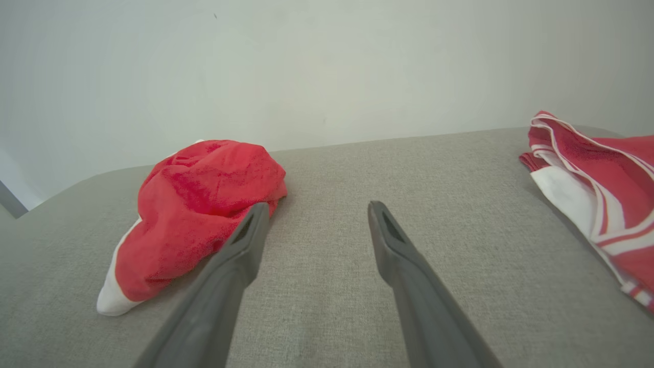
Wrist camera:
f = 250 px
the garment seen at (203,187) span: 0.162 meters
depth to the garment seen at (203,187): 0.221 meters
